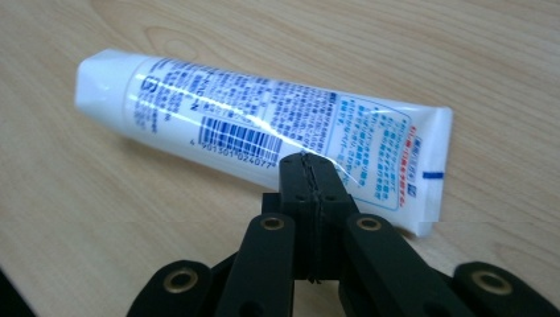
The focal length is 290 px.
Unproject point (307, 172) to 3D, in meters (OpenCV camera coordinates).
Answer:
(0.009, 0.004, 0.090)

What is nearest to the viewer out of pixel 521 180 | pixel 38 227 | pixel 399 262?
pixel 399 262

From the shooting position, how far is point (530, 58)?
0.445 ft

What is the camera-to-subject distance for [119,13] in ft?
0.610

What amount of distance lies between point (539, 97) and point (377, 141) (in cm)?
8.1

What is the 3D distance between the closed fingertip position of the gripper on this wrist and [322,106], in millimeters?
32

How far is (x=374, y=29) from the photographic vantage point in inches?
6.07

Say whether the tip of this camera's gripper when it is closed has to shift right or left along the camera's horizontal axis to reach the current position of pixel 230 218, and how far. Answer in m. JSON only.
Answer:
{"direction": "left", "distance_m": 0.030}

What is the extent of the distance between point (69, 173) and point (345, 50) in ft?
0.515

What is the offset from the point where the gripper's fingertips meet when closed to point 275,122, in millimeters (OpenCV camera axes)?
(-10, -21, 3)

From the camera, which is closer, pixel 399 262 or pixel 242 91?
pixel 399 262

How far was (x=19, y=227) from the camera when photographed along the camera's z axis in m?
0.139

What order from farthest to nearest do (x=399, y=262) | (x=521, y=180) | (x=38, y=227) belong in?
(x=38, y=227) > (x=521, y=180) > (x=399, y=262)

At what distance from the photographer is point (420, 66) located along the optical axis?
0.466 ft

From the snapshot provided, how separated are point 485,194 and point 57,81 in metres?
0.233

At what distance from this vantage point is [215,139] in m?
0.122

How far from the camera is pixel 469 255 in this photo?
4.29 inches

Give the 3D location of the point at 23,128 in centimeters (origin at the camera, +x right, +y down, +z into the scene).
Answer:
(-14.5, -1.7, 16.1)

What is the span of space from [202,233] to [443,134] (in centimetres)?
11.1

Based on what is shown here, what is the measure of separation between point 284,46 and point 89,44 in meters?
0.125

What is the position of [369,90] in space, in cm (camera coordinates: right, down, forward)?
(4.4, -3.3, 14.1)

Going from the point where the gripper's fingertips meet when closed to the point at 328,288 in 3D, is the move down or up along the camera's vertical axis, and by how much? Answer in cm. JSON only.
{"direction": "down", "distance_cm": 4.4}

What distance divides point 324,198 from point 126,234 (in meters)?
0.102

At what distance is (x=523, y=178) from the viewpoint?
0.116m

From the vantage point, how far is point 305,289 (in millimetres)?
112

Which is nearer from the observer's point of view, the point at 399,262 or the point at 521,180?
the point at 399,262
